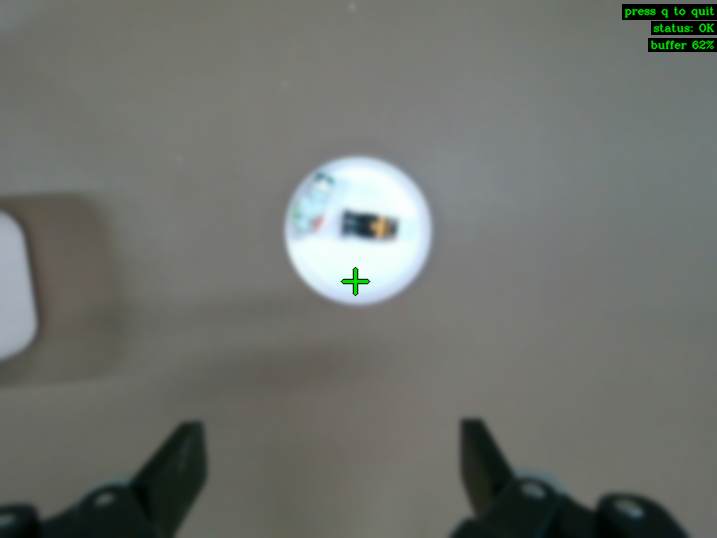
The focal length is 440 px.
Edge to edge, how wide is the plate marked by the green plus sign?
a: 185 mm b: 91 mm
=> a
